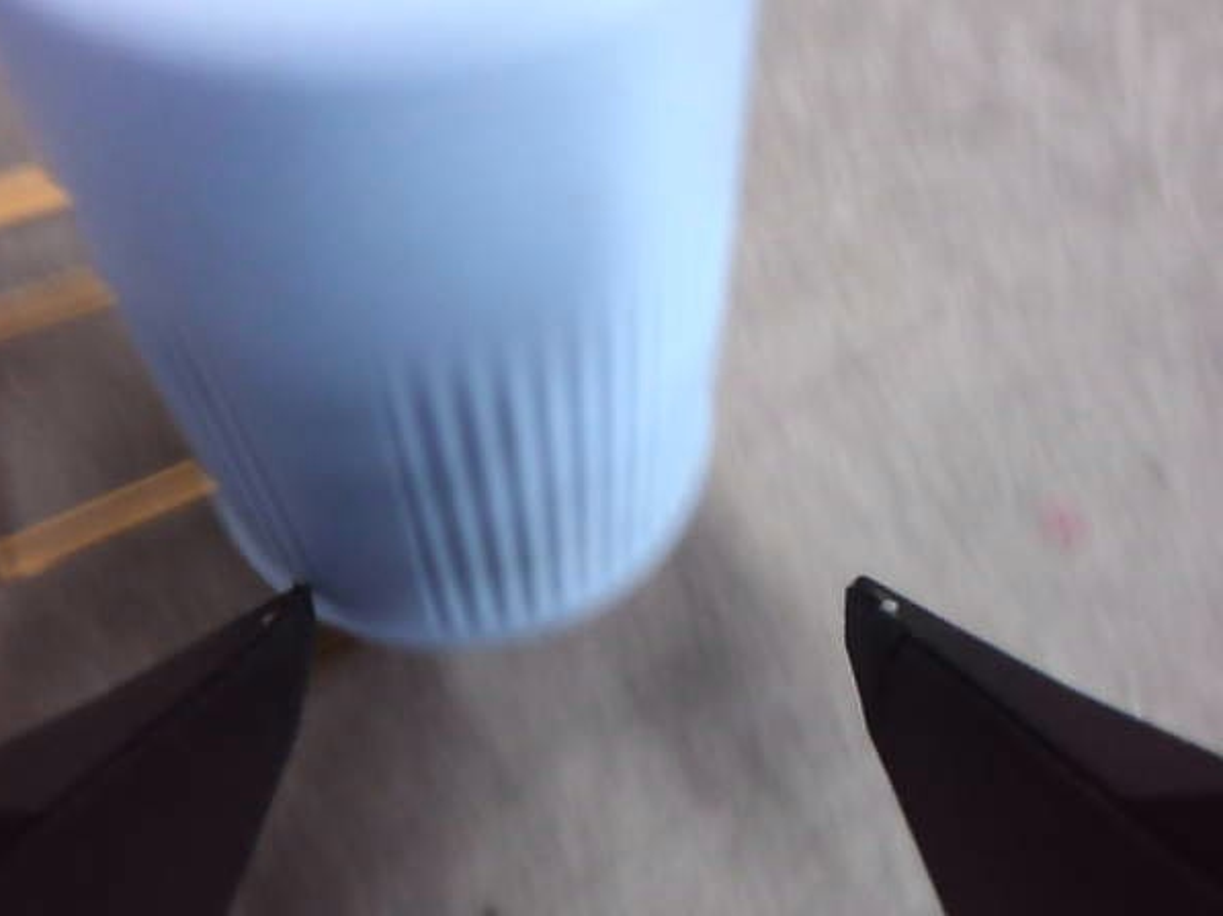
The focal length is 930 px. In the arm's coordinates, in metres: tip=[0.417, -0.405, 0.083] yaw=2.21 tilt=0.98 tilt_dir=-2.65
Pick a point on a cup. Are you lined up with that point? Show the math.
Cup: at (427, 281)
Going straight down, the gripper lands at: (515, 743)
Error right in the image ≈ -0.026 m
Error up in the image ≈ 0.012 m
Image right, in the arm's axes = (cos(yaw), sin(yaw)) = (cos(2.21), sin(2.21)) = (-0.597, 0.803)
Image up, in the arm's axes = (-sin(yaw), cos(yaw)) = (-0.803, -0.597)
Move = error right × image right + error up × image up = -0.026 × (-0.597, 0.803) + 0.012 × (-0.803, -0.597) = (0.006, -0.028) m
New position = tip + move = (0.417, -0.405) + (0.006, -0.028) = (0.423, -0.433) m
Distance to move = √(0.006² + (-0.028)²) = 0.029 m
Lined up (within 0.02 m)? 0.029 ≥ 0.02, so no
